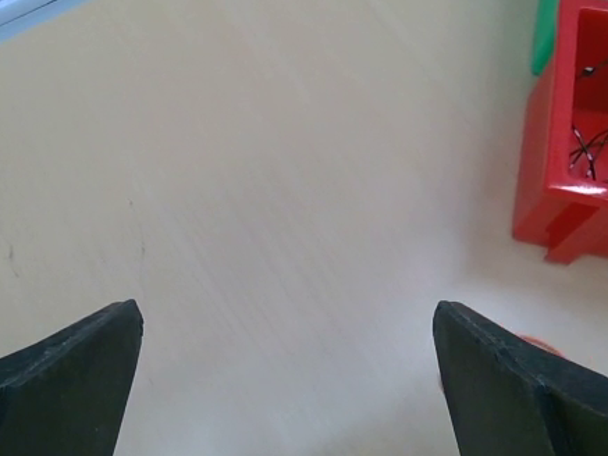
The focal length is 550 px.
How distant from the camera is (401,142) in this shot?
0.34 meters

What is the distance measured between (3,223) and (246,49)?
0.19 metres

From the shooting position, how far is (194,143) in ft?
1.14

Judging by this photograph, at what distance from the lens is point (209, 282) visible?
0.31 meters

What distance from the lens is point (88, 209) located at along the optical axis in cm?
33.3

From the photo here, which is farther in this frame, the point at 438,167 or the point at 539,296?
the point at 438,167

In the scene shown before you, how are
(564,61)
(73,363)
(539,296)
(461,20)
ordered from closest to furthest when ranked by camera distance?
(73,363), (564,61), (539,296), (461,20)

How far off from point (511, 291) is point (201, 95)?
229 mm

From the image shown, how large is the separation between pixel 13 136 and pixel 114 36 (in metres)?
0.10

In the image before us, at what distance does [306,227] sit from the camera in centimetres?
32.3

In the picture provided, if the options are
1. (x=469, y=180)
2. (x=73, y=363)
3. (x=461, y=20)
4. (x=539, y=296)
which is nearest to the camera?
(x=73, y=363)

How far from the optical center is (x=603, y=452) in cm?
6.6

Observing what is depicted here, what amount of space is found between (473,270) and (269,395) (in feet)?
0.44

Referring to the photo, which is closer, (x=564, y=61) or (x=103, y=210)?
(x=564, y=61)

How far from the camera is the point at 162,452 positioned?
0.28m

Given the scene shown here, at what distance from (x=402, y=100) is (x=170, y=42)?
165 mm

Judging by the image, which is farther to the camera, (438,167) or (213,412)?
(438,167)

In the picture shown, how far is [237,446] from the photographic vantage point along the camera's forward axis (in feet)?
0.91

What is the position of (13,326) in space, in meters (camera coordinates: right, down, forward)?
(-0.166, 0.056, 0.307)

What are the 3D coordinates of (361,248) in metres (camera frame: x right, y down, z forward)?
(0.033, 0.012, 0.317)

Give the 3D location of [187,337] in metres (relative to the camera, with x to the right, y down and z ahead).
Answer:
(-0.065, 0.061, 0.300)

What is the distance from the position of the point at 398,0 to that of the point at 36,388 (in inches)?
14.45

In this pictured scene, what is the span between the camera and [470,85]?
358mm
